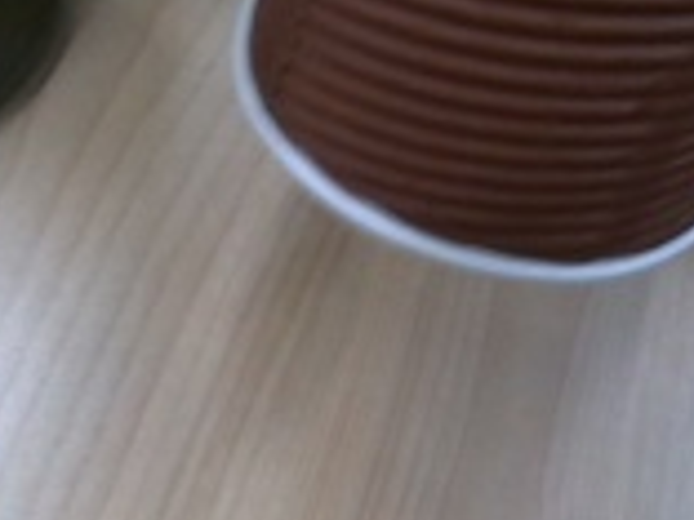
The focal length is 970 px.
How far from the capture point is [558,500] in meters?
0.210

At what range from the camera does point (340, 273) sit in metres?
0.220

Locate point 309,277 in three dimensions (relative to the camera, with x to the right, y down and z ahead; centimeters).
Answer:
(-0.9, 0.4, 21.8)

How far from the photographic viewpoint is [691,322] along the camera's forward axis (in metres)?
0.241

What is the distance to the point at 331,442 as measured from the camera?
20.1 centimetres

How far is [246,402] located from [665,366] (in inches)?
4.02

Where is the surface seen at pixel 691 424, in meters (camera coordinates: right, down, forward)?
(0.080, 0.038, 0.228)

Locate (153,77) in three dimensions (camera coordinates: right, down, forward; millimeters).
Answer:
(-47, -44, 231)

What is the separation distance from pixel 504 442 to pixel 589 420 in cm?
2.2

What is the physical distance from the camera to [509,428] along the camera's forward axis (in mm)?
214

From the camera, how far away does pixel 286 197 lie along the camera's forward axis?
22.5 cm

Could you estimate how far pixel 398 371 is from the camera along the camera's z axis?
0.213m

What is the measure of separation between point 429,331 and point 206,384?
2.08 inches

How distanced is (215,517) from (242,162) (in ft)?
0.273

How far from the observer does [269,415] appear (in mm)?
200

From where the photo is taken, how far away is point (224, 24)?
243 mm
